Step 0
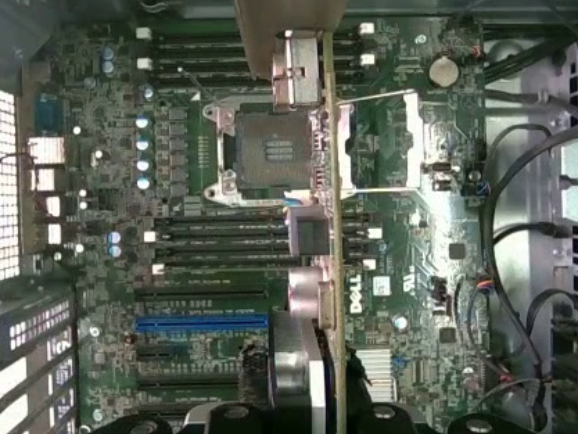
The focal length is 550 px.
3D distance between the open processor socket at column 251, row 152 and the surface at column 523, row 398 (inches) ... 9.7
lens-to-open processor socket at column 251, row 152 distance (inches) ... 14.4
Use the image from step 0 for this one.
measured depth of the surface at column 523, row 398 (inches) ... 14.5
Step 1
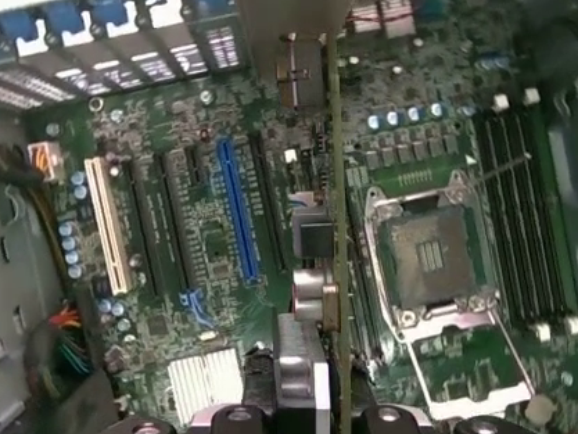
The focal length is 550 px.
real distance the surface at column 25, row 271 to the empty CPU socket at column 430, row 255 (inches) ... 9.6
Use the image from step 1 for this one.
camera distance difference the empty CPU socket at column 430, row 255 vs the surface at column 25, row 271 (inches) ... 1.8
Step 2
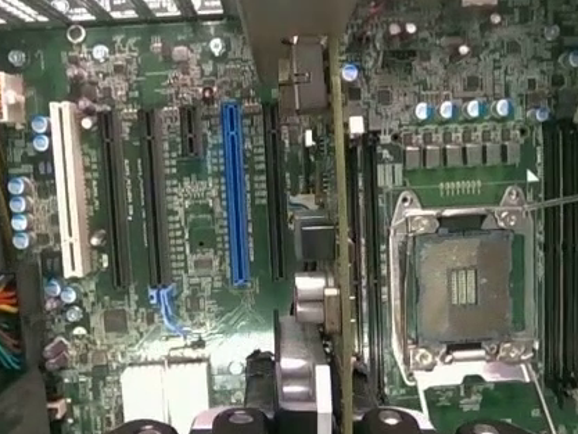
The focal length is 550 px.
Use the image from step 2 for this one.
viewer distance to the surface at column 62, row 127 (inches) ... 10.2
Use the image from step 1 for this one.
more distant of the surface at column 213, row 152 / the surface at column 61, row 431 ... surface at column 213, row 152
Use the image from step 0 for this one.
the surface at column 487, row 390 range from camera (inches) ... 14.8
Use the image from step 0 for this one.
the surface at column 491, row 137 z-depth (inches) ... 14.9
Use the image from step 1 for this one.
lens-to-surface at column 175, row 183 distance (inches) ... 13.6
